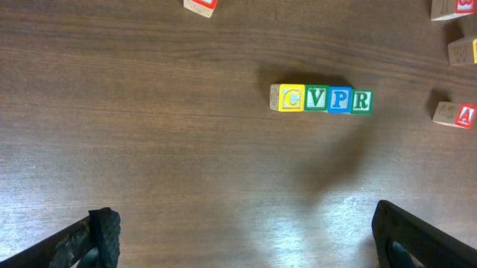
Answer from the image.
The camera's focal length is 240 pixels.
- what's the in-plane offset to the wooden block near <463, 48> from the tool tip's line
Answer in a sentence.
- For the TCP to aim directly at the wooden block near <463, 48>, the required in-plane correction is 11.7in to the right and 1.4in up.
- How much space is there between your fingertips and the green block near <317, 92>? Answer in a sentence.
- Right now, the green block near <317, 92> is 8.5in from the gripper tips.
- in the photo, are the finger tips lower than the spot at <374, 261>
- No.
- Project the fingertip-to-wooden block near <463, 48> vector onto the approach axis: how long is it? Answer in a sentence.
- Ignoring sideways offset, the wooden block near <463, 48> is ahead of the fingertips along the gripper's pointing direction by 10.5in.
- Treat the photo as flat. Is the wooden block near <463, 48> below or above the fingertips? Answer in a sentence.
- The wooden block near <463, 48> appears above the fingertips in the photo.
